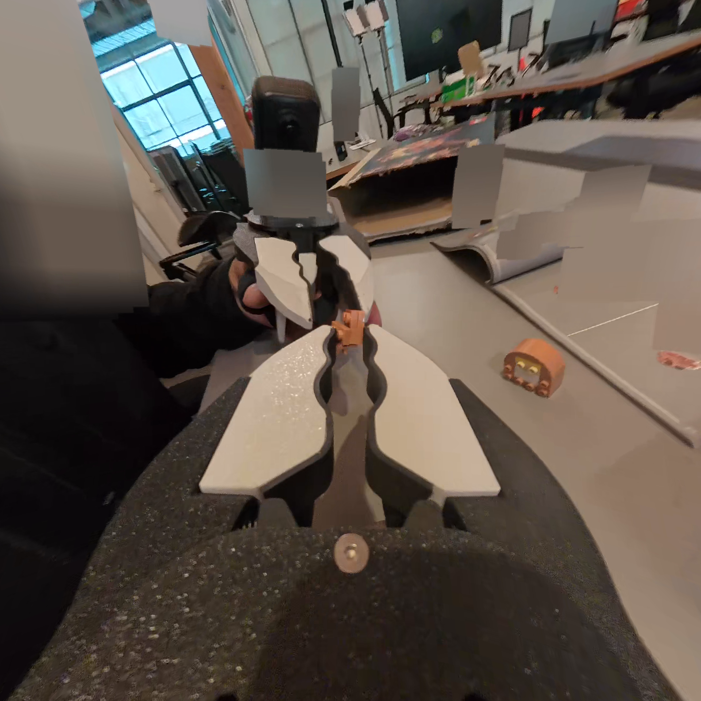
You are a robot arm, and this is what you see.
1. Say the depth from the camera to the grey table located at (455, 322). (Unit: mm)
278 mm.
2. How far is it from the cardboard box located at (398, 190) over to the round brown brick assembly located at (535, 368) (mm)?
589 mm.
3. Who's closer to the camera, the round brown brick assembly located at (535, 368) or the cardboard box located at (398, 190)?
The round brown brick assembly.
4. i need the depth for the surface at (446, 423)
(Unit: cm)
7.9 cm.
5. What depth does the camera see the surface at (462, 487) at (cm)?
6.4 cm.
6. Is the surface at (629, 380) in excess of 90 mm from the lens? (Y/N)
Y.
